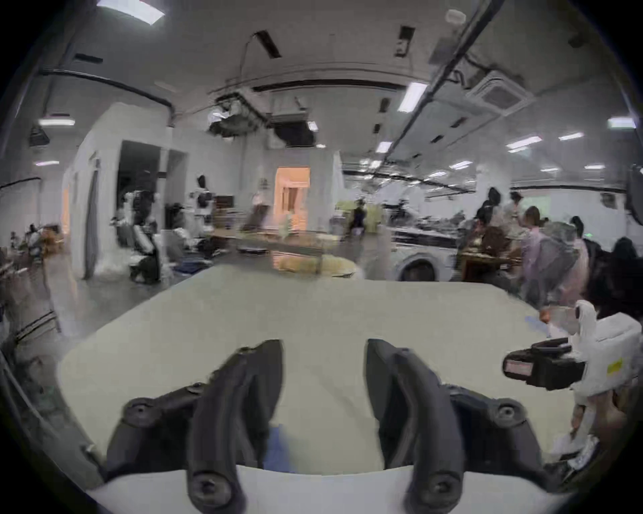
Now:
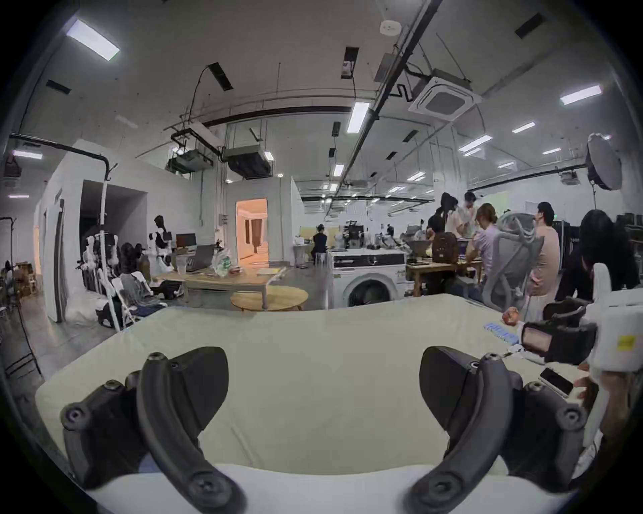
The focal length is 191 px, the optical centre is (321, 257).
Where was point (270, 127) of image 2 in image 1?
[317, 98]
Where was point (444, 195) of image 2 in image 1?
[491, 189]
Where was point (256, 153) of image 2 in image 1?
[302, 122]
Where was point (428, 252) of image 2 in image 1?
[477, 242]
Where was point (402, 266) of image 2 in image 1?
[452, 251]
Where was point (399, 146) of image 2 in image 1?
[446, 131]
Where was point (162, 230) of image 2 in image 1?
[204, 190]
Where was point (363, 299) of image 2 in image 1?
[408, 277]
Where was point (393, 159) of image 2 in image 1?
[439, 144]
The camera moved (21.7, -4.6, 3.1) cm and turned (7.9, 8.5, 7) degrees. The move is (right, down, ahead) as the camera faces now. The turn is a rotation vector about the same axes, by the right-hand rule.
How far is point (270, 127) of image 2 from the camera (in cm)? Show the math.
Match in image 1: (317, 98)
Lens distortion: too large to triangulate
Depth by eye ~ 570.7 cm
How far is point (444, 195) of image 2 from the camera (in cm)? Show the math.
Match in image 1: (491, 189)
Lens distortion: too large to triangulate
Depth by eye ~ 260.9 cm
